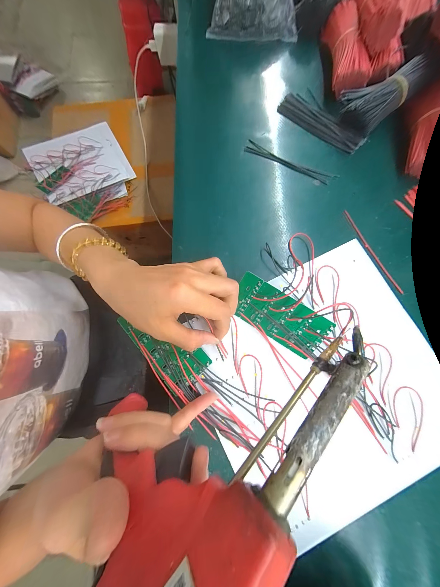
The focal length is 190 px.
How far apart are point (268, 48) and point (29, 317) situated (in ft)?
1.53

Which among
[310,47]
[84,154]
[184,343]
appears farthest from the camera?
[84,154]

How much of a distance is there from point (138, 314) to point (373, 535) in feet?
0.95

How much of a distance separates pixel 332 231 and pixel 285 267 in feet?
0.24

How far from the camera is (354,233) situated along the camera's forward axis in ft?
0.75

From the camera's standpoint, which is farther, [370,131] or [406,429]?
[370,131]

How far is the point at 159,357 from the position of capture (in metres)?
0.20

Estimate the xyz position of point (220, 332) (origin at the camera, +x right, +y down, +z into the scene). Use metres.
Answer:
(0.000, 0.036, 0.179)

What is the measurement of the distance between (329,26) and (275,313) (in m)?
0.41

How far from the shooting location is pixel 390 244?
227 mm

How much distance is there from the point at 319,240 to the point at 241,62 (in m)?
0.30

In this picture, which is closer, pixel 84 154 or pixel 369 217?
pixel 369 217

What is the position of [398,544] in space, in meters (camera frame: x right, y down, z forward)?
(0.162, 0.227, 0.174)

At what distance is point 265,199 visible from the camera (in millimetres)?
237

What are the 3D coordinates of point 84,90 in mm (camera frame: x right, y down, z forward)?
(-880, -1321, 1252)

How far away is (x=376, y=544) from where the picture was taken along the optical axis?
0.17 m

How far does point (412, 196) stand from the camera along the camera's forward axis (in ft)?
0.78

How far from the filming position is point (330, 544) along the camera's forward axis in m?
0.17

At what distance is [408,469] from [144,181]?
779 millimetres

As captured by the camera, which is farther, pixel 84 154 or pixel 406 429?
pixel 84 154

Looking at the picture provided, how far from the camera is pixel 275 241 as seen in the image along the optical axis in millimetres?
227

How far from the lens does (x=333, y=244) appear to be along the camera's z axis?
22.6 centimetres

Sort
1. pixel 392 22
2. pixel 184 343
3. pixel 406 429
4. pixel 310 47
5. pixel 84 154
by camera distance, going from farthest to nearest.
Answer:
pixel 84 154 > pixel 310 47 > pixel 392 22 > pixel 406 429 > pixel 184 343
